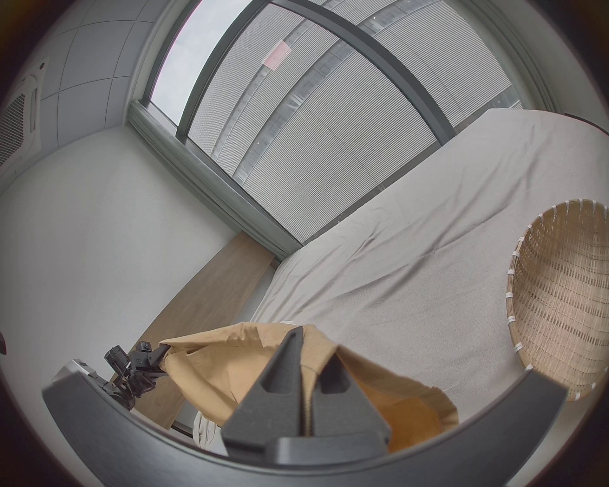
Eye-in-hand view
pixel (213, 113) distance from viewpoint = 105.1 centimeters
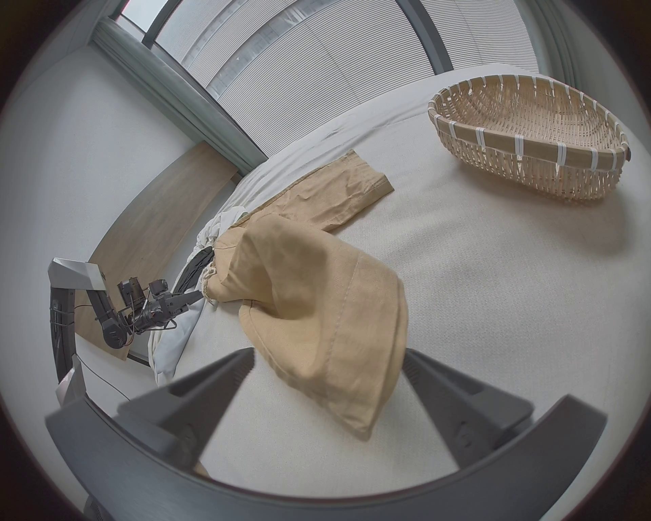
pixel (205, 292) distance from viewpoint = 32.7 centimeters
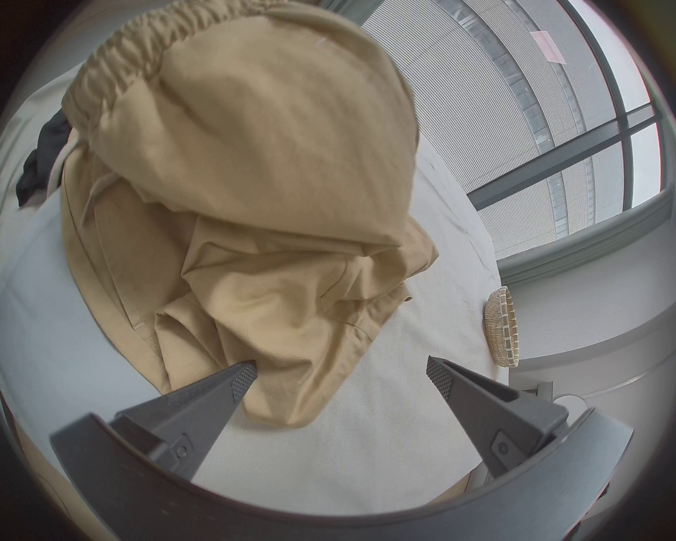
pixel (389, 299) distance from viewpoint = 16.2 centimeters
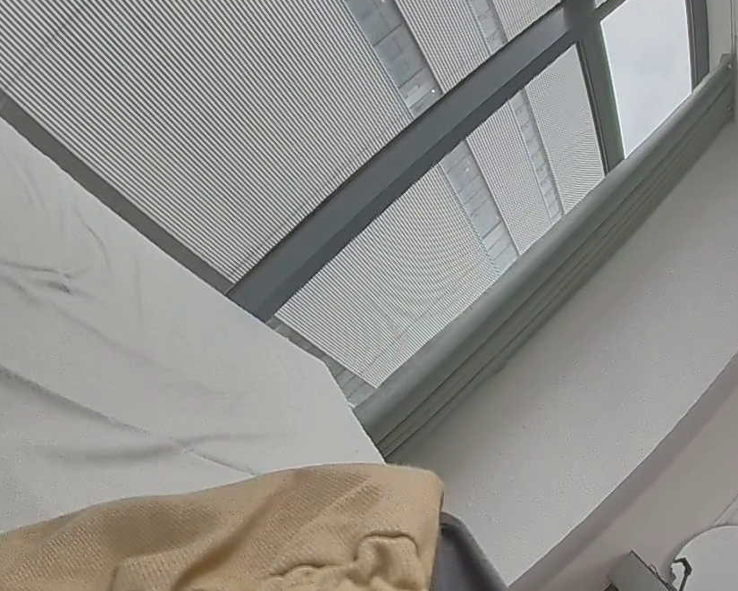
pixel (314, 402) distance from viewpoint = 124.9 centimeters
